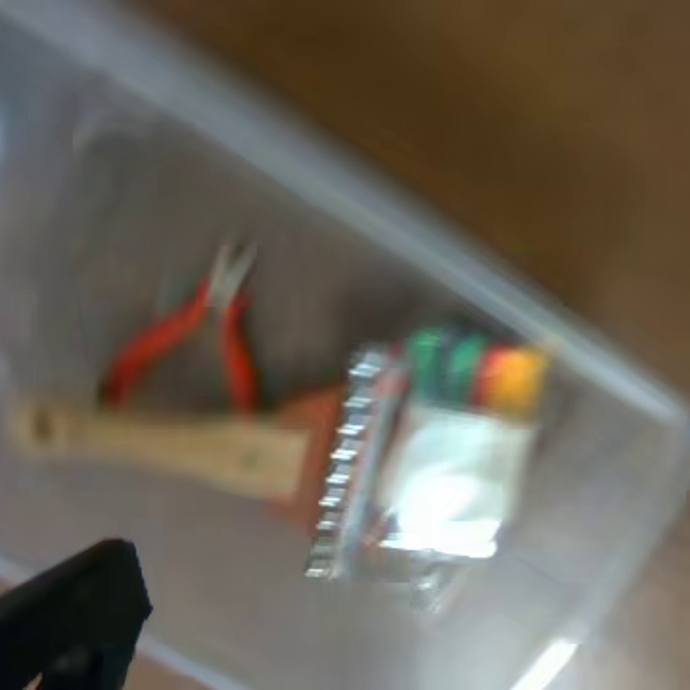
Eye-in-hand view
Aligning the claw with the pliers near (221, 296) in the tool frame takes 11.3 cm to the left and 4.1 cm down.
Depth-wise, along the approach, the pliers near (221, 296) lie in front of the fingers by 23.2 cm.
